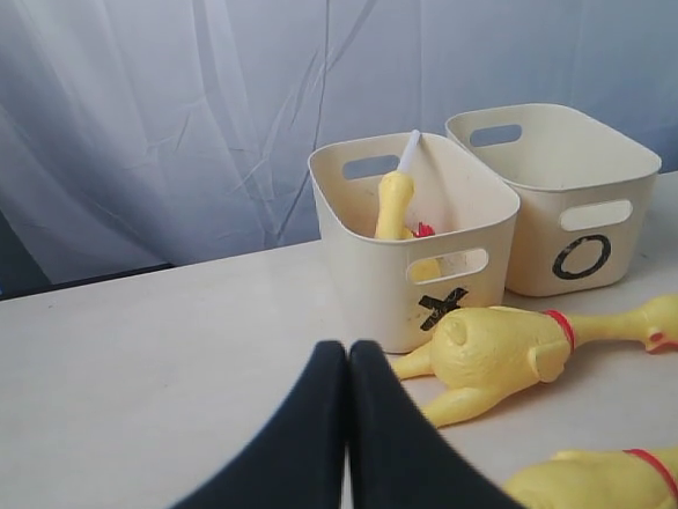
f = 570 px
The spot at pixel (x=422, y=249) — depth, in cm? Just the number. 49.6
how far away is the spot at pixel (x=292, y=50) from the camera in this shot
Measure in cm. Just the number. 76.2
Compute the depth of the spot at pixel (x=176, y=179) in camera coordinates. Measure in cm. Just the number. 85.8
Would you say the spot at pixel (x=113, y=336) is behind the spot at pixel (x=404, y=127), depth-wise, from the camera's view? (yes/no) No
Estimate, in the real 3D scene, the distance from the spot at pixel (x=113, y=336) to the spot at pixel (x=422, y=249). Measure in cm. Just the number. 36.0
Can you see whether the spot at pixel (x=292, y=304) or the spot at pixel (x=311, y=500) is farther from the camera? spot at pixel (x=292, y=304)
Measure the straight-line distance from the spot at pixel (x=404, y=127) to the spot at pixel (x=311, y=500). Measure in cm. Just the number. 84.3
